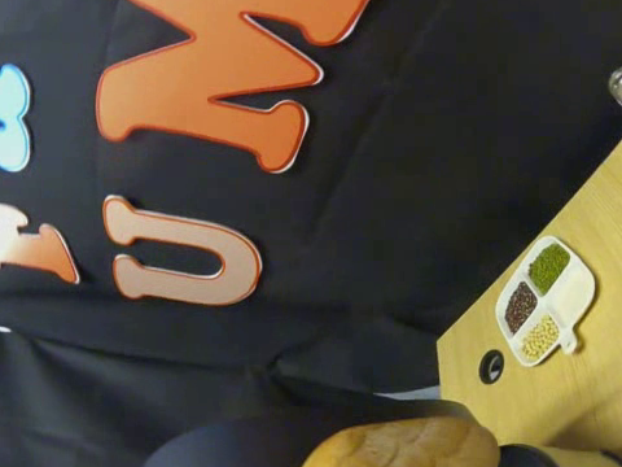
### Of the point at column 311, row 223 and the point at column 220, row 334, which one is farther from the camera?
the point at column 220, row 334

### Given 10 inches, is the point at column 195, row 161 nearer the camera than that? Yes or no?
no

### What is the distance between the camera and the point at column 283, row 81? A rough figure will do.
20 inches

